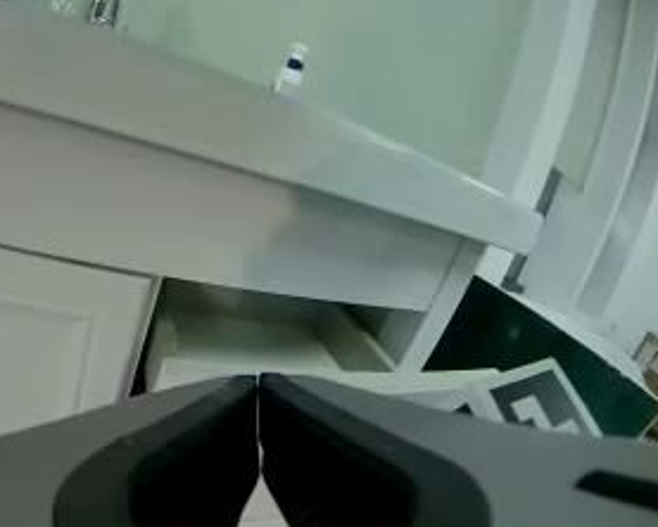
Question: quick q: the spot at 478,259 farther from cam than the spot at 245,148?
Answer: Yes

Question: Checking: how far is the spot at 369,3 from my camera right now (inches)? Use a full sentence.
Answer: The camera is separated from the spot at 369,3 by 31.9 inches.

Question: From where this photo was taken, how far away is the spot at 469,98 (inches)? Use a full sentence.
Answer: Measured from the camera, the spot at 469,98 is 44.6 inches away.

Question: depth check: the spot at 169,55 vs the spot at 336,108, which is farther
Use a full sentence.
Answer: Comparing the spot at 169,55 with the spot at 336,108, the object at greater depth is the spot at 336,108.

